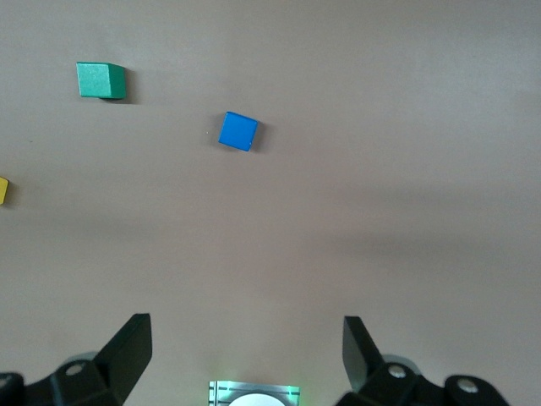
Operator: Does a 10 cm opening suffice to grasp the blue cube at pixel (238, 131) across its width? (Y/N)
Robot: Y
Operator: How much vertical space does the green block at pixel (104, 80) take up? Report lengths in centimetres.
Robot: 5.2
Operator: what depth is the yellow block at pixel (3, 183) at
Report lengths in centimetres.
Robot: 57.1
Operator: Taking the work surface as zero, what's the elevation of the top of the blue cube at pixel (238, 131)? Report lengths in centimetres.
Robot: 4.4
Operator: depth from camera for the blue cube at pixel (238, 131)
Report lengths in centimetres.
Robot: 50.7
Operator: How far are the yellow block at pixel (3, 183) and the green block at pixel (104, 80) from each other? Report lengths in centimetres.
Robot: 28.1
